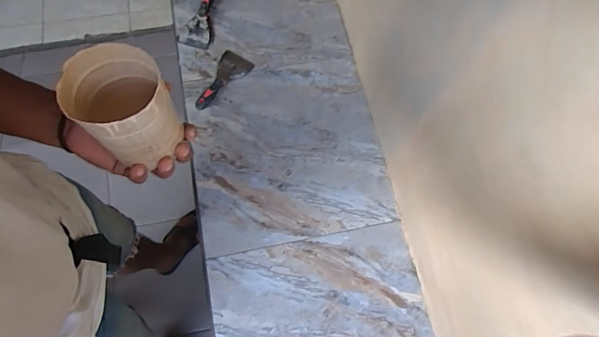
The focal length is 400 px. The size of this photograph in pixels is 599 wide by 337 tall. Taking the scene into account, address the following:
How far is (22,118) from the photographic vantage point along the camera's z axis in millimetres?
446

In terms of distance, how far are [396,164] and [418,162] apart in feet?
0.42

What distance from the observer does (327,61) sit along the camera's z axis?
44.27 inches

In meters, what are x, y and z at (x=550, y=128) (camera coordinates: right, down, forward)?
(0.285, -0.045, 0.452)

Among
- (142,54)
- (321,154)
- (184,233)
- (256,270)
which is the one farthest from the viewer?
(184,233)

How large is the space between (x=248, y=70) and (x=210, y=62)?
108 mm

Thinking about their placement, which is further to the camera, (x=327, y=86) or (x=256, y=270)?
(x=327, y=86)

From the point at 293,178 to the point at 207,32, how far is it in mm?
487

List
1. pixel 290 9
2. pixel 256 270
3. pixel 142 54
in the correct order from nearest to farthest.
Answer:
1. pixel 142 54
2. pixel 256 270
3. pixel 290 9

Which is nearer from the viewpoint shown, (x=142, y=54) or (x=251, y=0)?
(x=142, y=54)

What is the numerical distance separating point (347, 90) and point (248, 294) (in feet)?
1.94

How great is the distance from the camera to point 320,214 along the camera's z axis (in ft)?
3.24

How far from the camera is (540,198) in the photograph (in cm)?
47.8

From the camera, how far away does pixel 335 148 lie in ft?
3.41

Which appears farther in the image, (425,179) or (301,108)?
(301,108)

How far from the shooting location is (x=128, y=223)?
920 mm

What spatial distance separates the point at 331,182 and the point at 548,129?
1.958 feet

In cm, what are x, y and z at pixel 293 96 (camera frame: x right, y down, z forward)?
(-1.5, -19.6, 107.9)

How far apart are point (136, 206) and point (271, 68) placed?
69.1 centimetres

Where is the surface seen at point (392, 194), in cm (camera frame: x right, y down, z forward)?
(23.5, 6.6, 100.4)

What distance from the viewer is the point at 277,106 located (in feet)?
3.49

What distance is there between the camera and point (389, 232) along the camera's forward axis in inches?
38.36

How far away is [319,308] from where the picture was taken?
3.002 ft
